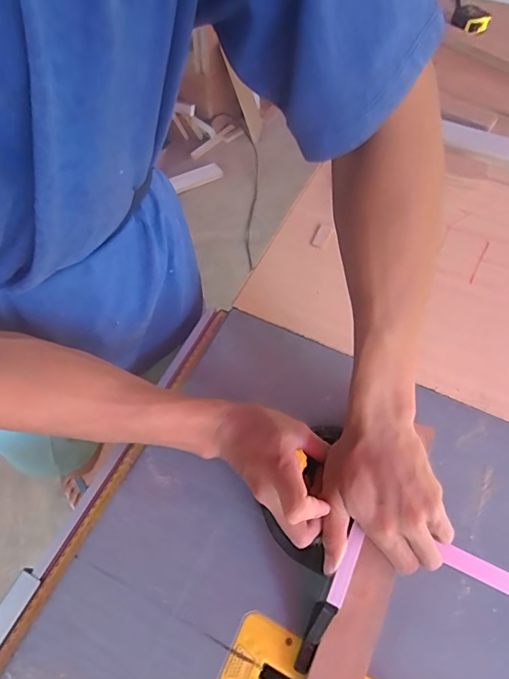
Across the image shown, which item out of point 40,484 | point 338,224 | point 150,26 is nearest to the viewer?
point 150,26

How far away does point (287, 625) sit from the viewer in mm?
399

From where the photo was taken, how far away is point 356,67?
0.768 feet

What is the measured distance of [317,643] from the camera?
0.38 meters

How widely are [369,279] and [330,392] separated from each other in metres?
0.21

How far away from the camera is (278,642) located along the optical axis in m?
0.39

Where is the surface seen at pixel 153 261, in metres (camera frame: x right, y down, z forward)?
(-0.113, -0.087, 0.497)

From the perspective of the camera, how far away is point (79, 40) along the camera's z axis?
20.0 cm

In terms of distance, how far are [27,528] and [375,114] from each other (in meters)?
1.29

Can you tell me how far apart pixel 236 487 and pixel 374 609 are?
0.16m

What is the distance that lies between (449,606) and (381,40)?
458 millimetres

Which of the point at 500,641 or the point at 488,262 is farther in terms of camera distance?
the point at 488,262

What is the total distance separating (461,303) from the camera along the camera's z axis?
58.8cm

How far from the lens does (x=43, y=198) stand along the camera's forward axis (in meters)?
0.25

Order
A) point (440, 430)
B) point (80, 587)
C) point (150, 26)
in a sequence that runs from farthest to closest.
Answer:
point (440, 430) → point (80, 587) → point (150, 26)

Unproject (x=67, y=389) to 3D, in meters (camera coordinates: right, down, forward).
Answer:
(-0.158, 0.042, 0.374)

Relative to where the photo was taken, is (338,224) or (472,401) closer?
(338,224)

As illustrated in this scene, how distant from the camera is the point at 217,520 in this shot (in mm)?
436

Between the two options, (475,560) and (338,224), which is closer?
(338,224)

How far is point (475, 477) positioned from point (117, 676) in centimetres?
38.7

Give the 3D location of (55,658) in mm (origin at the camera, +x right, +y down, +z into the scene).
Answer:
(-172, 276, 383)

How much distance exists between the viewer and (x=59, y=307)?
43.2 cm

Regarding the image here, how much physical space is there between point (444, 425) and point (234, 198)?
1.48m
